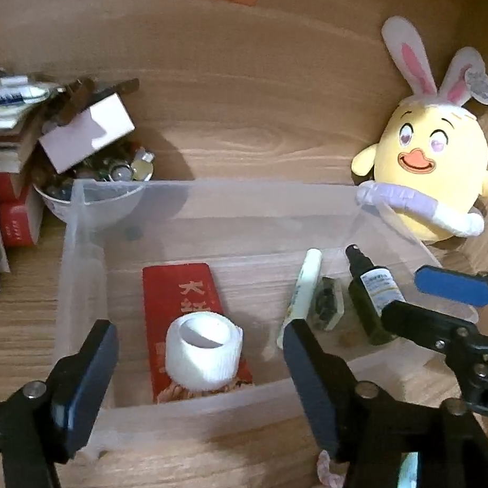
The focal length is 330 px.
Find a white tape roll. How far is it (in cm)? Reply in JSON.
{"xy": [203, 351], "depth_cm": 14.8}
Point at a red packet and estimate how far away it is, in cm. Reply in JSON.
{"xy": [183, 295], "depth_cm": 23.6}
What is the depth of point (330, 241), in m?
0.309
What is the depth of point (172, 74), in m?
0.289
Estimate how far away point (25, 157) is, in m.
0.212
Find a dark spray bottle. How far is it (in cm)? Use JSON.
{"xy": [371, 293], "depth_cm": 22.5}
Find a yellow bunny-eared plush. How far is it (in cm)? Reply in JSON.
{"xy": [431, 176], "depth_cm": 28.4}
